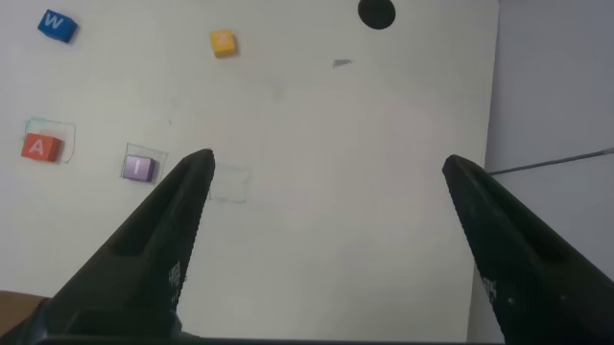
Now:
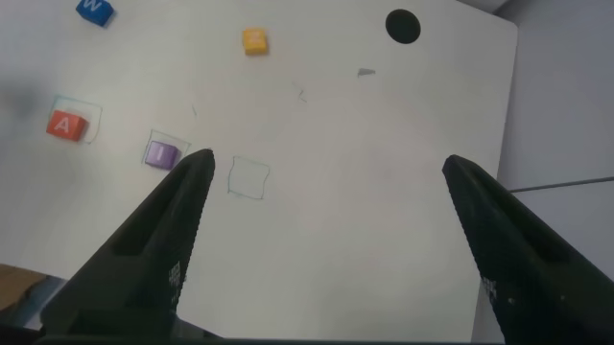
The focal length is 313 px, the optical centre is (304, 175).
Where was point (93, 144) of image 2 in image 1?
[70, 163]
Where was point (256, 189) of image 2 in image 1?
[238, 193]
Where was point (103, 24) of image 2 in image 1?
[67, 40]
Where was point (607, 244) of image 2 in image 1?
[596, 223]
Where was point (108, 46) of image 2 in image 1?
[75, 62]
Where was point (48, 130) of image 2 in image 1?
[23, 154]
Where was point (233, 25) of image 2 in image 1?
[200, 27]
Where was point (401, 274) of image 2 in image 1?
[392, 266]
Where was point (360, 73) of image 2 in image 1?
[335, 64]
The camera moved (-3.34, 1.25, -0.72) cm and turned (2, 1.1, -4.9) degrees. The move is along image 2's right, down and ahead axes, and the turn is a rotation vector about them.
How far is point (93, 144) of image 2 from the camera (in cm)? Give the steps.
Match in image 1: (70, 163)
Lens distortion: small
Without the rotation = (70, 163) rotated by (-2, -1.1, 4.9) degrees = (62, 153)
Parallax in x = 62 - 93 = -31 px
Pixels from centre = 62 - 304 = -242 px
Depth = (focal length * move right - pixels from centre * move ahead) / parallax = (313 * (-3.34) - (-242) * (-0.72)) / (-31) = (-1045.42 - 174.24) / (-31) = -1219.66 / (-31) = 39.3 cm
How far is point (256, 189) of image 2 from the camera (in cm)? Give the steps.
Match in image 1: (238, 193)
Lens distortion: small
Without the rotation = (238, 193) rotated by (-2, -1.1, 4.9) degrees = (230, 198)
Parallax in x = 230 - 256 = -26 px
Pixels from centre = 230 - 304 = -74 px
Depth = (focal length * move right - pixels from centre * move ahead) / parallax = (313 * (-3.34) - (-74) * (-0.72)) / (-26) = (-1045.42 - 53.28) / (-26) = -1098.7 / (-26) = 42.3 cm
